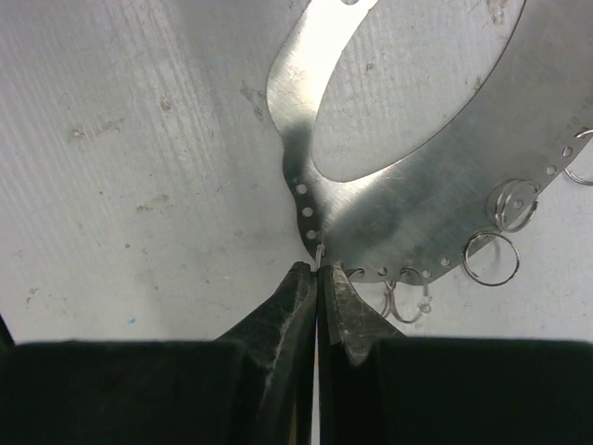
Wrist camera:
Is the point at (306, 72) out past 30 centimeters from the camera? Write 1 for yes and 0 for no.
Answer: 0
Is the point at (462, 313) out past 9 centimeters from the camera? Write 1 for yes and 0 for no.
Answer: 1
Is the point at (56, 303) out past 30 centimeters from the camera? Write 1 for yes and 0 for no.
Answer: 0
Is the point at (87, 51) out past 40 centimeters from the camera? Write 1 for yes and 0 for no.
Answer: 0
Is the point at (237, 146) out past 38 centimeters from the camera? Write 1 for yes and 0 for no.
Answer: 0
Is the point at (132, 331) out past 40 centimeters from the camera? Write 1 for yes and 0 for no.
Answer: 0
